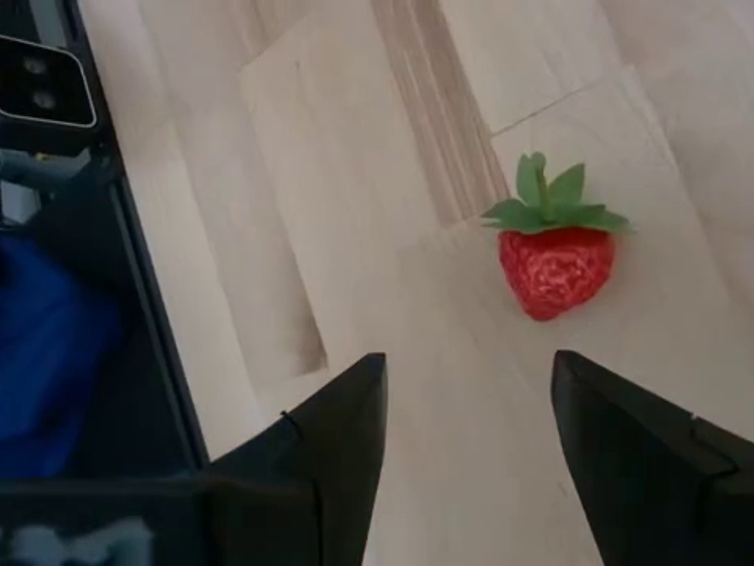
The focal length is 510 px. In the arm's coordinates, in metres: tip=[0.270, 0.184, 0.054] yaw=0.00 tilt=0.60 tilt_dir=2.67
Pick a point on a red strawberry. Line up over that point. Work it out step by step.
Red strawberry: at (558, 263)
Going straight down, the gripper lands at: (551, 329)
Offset right in the image ≈ 0.010 m
Offset up in the image ≈ 0.022 m
Image right, in the arm's axes = (cos(yaw), sin(yaw)) = (cos(0.00), sin(0.00)) = (1.000, 0.000)
Image up, in the arm's axes = (-sin(yaw), cos(yaw)) = (0.000, 1.000)
Move = offset right × image right + offset up × image up = 0.010 × (1.000, 0.000) + 0.022 × (0.000, 1.000) = (0.010, 0.022) m
New position = tip + move = (0.270, 0.184) + (0.010, 0.022) = (0.280, 0.206) m
Length of the move = √(0.010² + 0.022²) = 0.024 m
Lined up before the move (within 0.02 m)? 0.024 ≥ 0.02, so no
